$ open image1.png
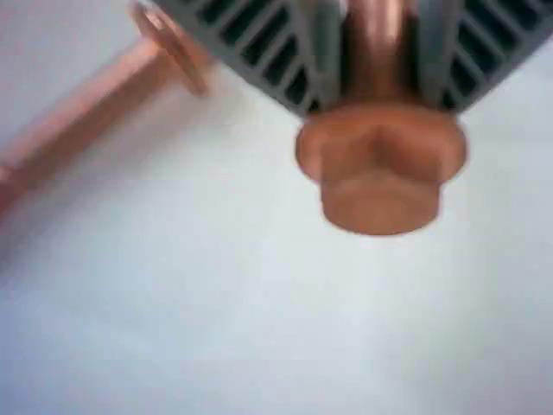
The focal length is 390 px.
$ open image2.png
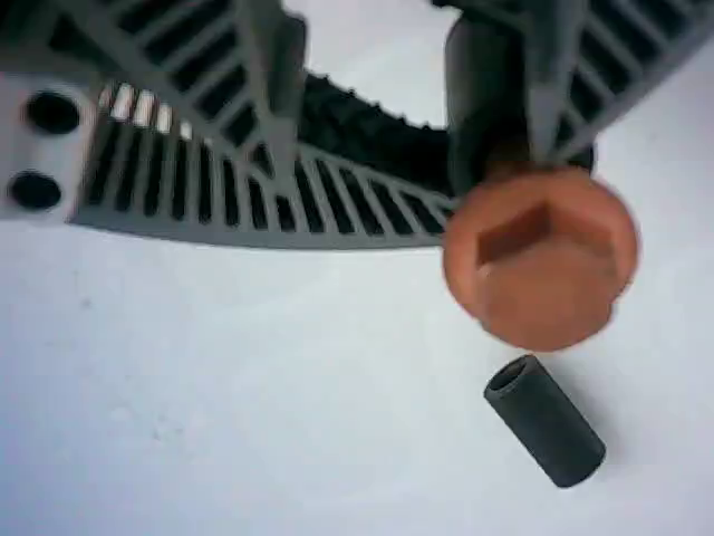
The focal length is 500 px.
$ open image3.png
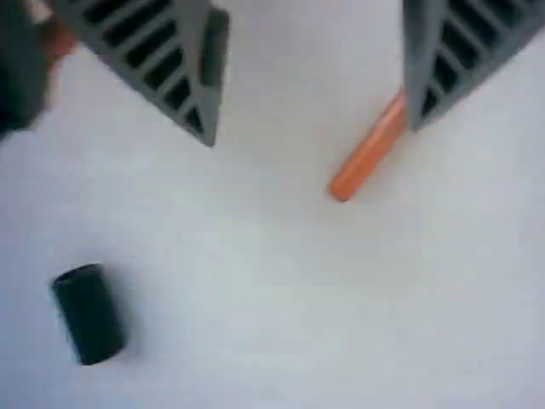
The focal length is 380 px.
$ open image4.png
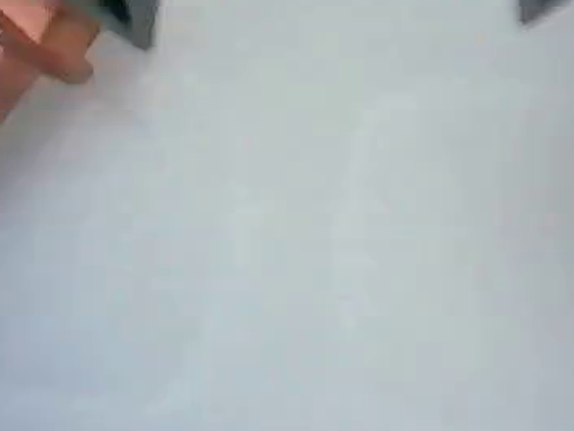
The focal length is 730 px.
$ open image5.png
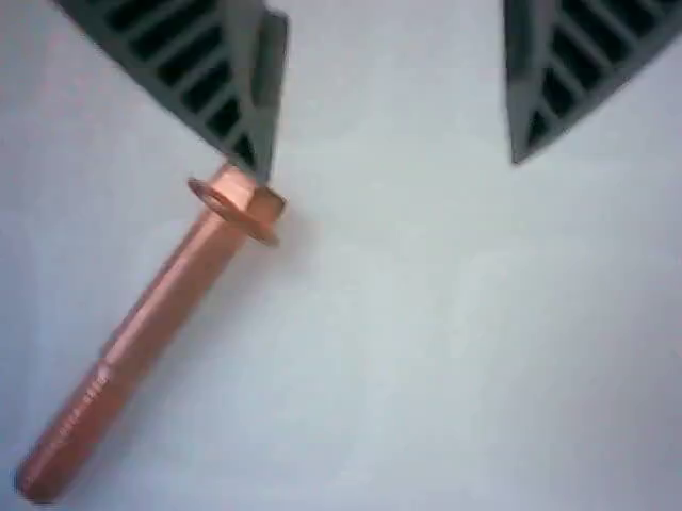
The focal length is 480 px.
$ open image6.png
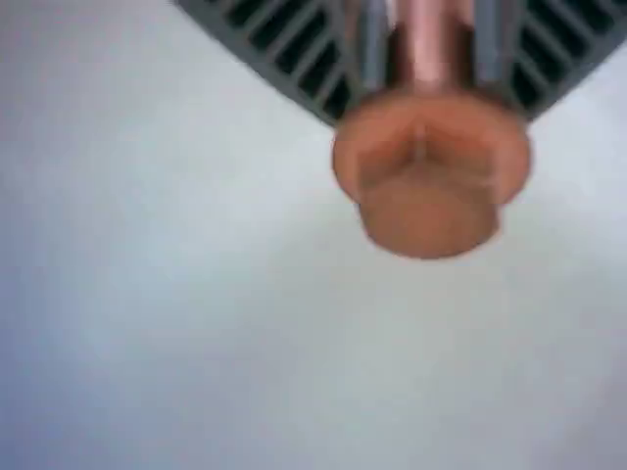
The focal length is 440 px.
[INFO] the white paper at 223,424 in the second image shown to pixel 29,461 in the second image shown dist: 8.2 centimeters
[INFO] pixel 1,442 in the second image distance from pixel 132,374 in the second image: 5.8 centimeters
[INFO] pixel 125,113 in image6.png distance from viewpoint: 13.1 centimeters
